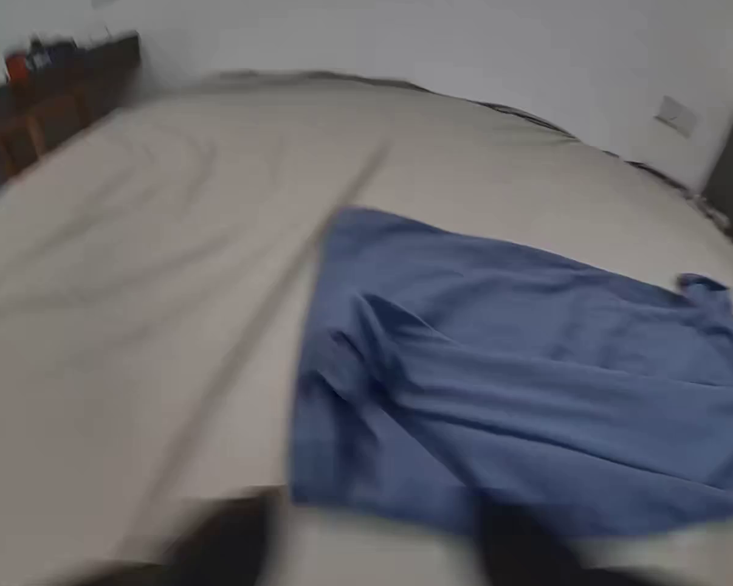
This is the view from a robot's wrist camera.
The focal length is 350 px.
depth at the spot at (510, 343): 25.7 centimeters
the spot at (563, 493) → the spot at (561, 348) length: 13.4 centimeters
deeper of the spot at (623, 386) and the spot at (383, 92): The spot at (383, 92)
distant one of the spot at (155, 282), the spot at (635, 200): The spot at (635, 200)
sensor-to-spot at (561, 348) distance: 26.1 centimeters
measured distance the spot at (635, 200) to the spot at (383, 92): 70.8 centimeters
